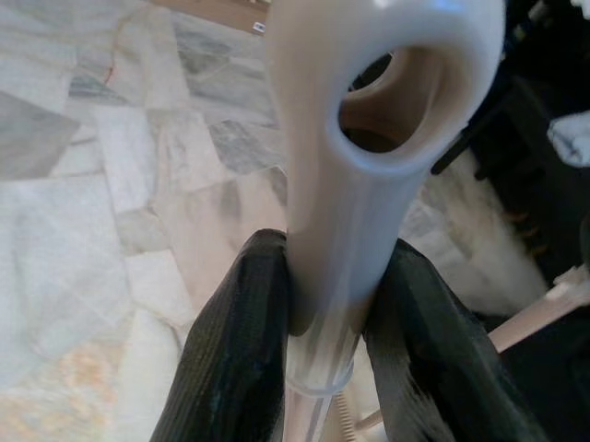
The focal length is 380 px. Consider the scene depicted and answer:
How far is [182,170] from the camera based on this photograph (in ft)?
3.325

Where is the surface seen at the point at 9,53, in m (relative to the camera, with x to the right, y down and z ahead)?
(-0.762, -0.437, 0.982)

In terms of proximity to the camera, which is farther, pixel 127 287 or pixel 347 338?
pixel 127 287

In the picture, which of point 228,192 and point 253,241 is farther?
point 228,192

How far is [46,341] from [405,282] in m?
0.833

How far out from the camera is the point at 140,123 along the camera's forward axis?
103.9 cm

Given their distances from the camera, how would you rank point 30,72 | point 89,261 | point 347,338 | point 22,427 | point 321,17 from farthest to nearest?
point 30,72, point 89,261, point 22,427, point 347,338, point 321,17

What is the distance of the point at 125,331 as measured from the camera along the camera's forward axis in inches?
30.00

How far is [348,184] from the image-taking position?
0.058 metres

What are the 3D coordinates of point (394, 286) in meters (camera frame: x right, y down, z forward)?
(0.018, 0.013, 0.071)

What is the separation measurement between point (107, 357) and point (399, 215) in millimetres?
814

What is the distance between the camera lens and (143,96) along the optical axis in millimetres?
1095

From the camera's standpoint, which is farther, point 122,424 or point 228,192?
point 228,192

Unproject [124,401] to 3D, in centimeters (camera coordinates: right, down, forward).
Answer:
(-32.9, 34.0, 70.1)

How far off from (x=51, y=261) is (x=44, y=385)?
0.244m

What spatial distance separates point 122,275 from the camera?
81.5 cm

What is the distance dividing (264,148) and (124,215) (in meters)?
0.477

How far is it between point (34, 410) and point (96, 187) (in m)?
0.477

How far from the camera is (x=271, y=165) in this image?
3.806ft

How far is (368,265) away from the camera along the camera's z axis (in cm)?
7.0

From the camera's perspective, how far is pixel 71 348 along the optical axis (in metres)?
0.711

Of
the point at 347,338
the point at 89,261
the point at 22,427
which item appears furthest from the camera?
the point at 89,261
